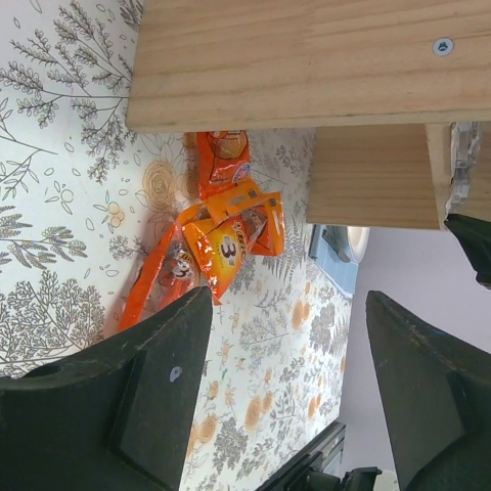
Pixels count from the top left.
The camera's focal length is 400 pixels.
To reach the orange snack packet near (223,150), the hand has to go left.
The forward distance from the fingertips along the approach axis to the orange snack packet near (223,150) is 8.3 in.
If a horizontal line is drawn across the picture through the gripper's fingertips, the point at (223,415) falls below it.
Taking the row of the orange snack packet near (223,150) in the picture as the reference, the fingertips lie below it.
